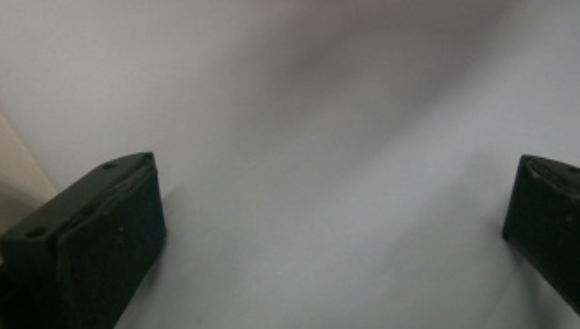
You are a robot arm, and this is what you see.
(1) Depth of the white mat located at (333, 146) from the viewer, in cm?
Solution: about 11.0 centimeters
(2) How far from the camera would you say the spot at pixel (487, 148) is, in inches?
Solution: about 4.3 inches
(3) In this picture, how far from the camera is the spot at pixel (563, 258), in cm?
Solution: about 7.0 centimeters
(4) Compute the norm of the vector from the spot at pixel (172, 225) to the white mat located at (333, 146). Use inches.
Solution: about 2.0 inches
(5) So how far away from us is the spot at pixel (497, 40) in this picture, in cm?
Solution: about 12.5 centimeters
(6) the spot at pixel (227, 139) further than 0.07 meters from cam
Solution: yes
